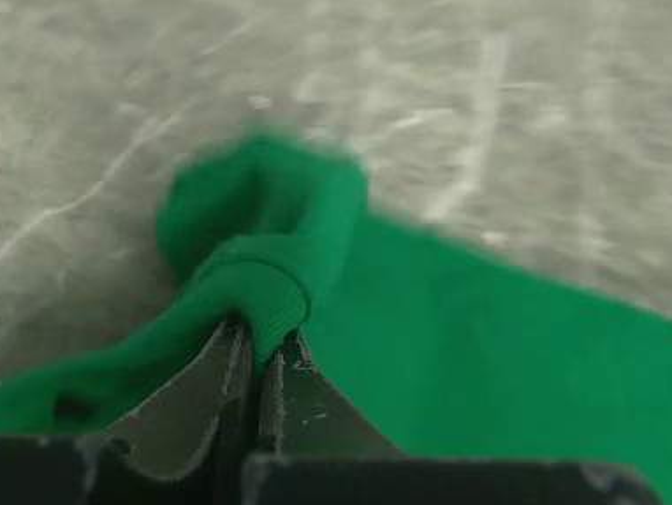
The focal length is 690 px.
Prompt: Work out how far the point at x=343, y=9 is from the camera's viewpoint. Report lengths in mm. No need to be exact.
Response: Looks like 368 millimetres.

Prompt: What's the depth to the point at x=463, y=176? Report lengths in mm. No need to be exact.
Response: Roughly 419 millimetres.

Prompt: The point at x=620, y=94 and the point at x=342, y=111: which of them is farther from the lens?
Response: It would be the point at x=620, y=94.

Prompt: The point at x=500, y=58 is it farther from camera than the point at x=296, y=62?
Response: yes

Prompt: How far is it from the point at x=343, y=9 over to the point at x=342, y=111? Report lengths in mm. No need to be exact.
Response: Best guess: 55 millimetres.

Prompt: If you measured straight from the point at x=271, y=83 to the point at x=463, y=176 with a ruler, what would you get? Report lengths in mm. No need to be exact.
Response: roughly 136 millimetres

Prompt: At what distance from the camera does the point at x=271, y=83 appear? Report lengths in mm. No need to be exact.
Response: Roughly 347 millimetres.

